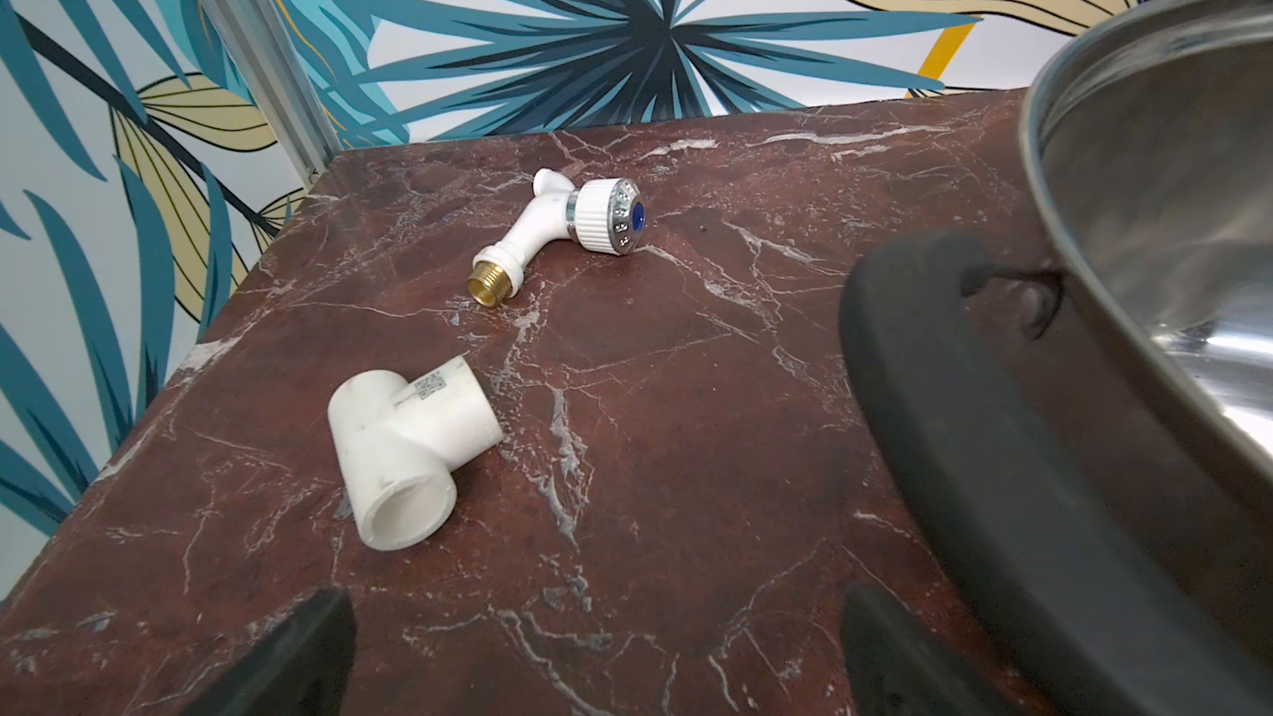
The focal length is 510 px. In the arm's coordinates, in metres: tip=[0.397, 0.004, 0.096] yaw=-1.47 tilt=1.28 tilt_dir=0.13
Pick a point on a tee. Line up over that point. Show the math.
Tee: at (414, 450)
Going straight down, the gripper lands at: (621, 713)
Offset right in the image ~ -0.070 m
Offset up in the image ~ 0.069 m
Image right, in the arm's axes = (cos(yaw), sin(yaw)) = (cos(-1.47), sin(-1.47)) = (0.101, -0.995)
Image up, in the arm's axes = (-sin(yaw), cos(yaw)) = (0.995, 0.101)
Move = offset right * image right + offset up * image up = -0.070 * (0.101, -0.995) + 0.069 * (0.995, 0.101) = (0.062, 0.077) m
Target = tip + move = (0.397, 0.004) + (0.062, 0.077) = (0.459, 0.081) m
Distance to move = sqrt(0.062**2 + 0.077**2) = 0.099 m
Lined up before the move (within 0.02 m)? 0.099 >= 0.02, so no
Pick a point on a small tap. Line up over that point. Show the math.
Small tap: at (562, 226)
Going straight down, the gripper lands at: (621, 713)
Offset right in the image ~ -0.024 m
Offset up in the image ~ 0.207 m
Image right, in the arm's axes = (cos(yaw), sin(yaw)) = (cos(-1.47), sin(-1.47)) = (0.101, -0.995)
Image up, in the arm's axes = (-sin(yaw), cos(yaw)) = (0.995, 0.101)
Move = offset right * image right + offset up * image up = -0.024 * (0.101, -0.995) + 0.207 * (0.995, 0.101) = (0.204, 0.045) m
Target = tip + move = (0.397, 0.004) + (0.204, 0.045) = (0.601, 0.049) m
Distance to move = sqrt(0.204**2 + 0.045**2) = 0.209 m
Lined up before the move (within 0.02 m)? 0.209 >= 0.02, so no
